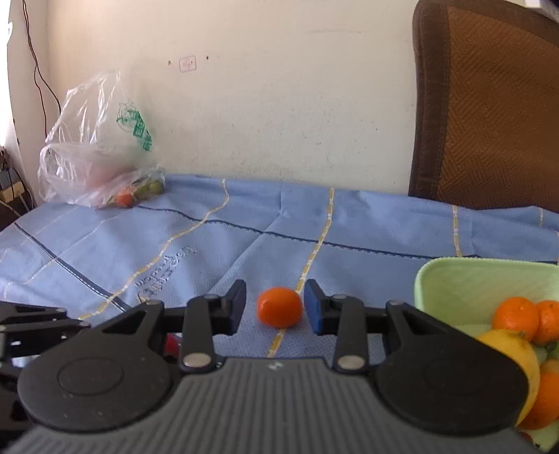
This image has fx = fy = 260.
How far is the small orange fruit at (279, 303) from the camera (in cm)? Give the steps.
Actual span ≈ 3.1 cm
Edges: (279, 286), (279, 329)
Span in the image = 329 - 286 = 43 px
Depth = focal length * actual span / span in the image = 260 * 3.1 / 43 = 18.7 cm
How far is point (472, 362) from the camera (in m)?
0.04
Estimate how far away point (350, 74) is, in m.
0.27
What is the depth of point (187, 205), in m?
0.38
